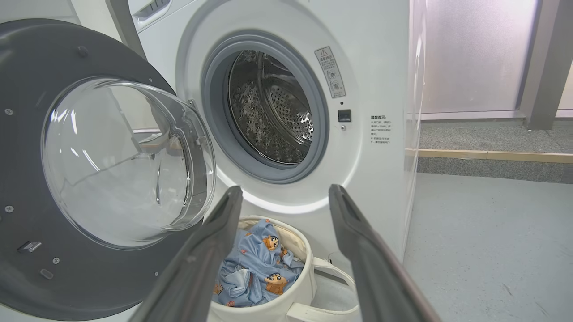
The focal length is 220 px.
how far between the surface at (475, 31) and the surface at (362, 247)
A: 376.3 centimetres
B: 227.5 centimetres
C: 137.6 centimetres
C
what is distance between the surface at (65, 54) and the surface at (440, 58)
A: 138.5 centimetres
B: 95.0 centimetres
A
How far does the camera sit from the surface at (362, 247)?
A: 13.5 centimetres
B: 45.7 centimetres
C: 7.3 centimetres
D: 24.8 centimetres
C
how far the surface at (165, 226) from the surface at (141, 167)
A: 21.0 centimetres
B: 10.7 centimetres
B
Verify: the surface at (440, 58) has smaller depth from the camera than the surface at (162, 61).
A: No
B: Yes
A
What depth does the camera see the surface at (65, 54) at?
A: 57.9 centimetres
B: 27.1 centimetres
B
